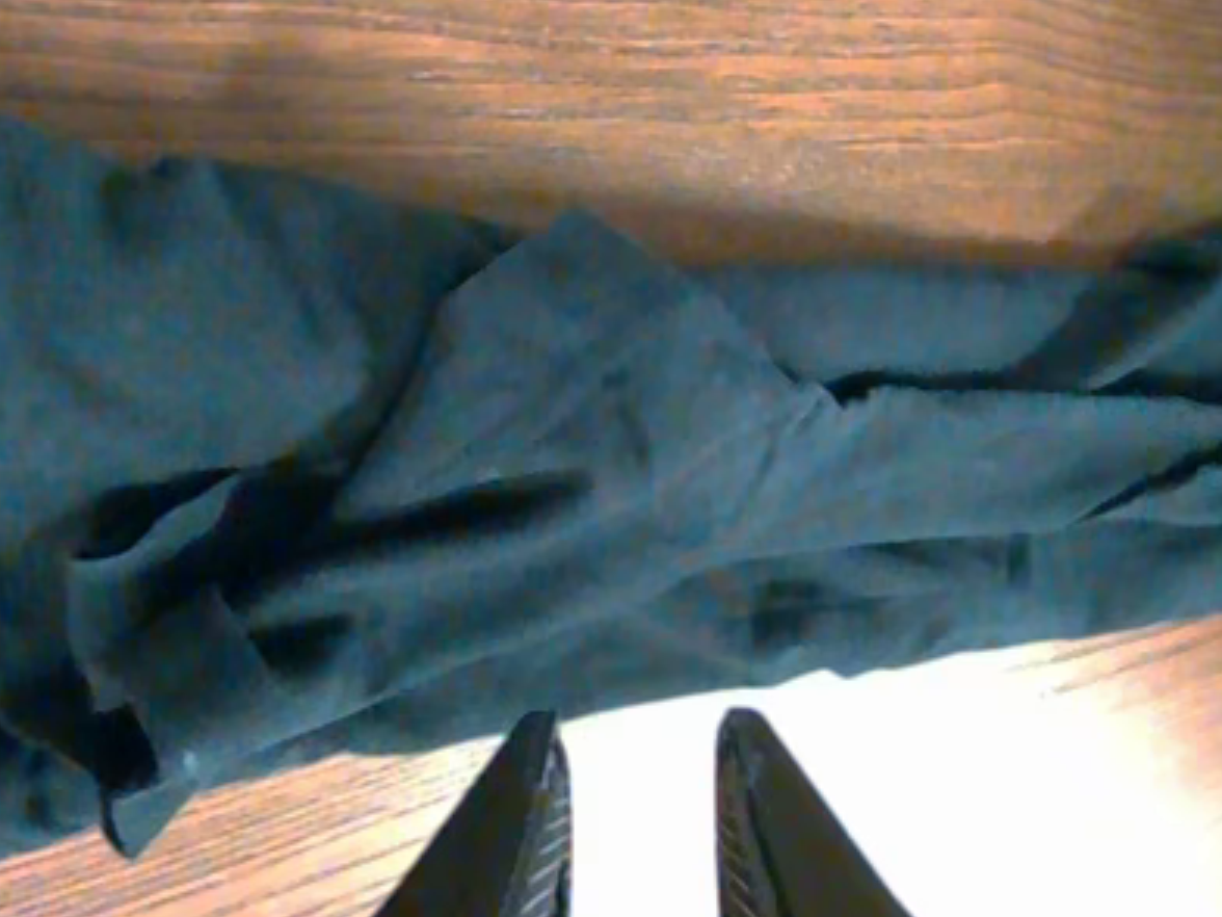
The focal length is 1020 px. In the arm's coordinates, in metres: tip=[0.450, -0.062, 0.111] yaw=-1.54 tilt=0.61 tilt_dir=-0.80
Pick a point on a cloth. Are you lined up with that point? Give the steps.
Cloth: pixel (360, 475)
Going straight down, the gripper lands at: (381, 551)
Gap right in the picture ≈ -0.004 m
Gap up in the picture ≈ 0.014 m
Picture right, in the arm's axes = (cos(yaw), sin(yaw)) = (cos(-1.54), sin(-1.54)) = (0.031, -1.000)
Picture up, in the arm's axes = (-sin(yaw), cos(yaw)) = (1.000, 0.031)
Move = gap right × picture right + gap up × picture up = -0.004 × (0.031, -1.000) + 0.014 × (1.000, 0.031) = (0.014, 0.004) m
New position = tip + move = (0.450, -0.062) + (0.014, 0.004) = (0.464, -0.058) m
Distance to move = √(0.014² + 0.004²) = 0.015 m
Lined up (within 0.02 m)? 0.015 < 0.02, so yes
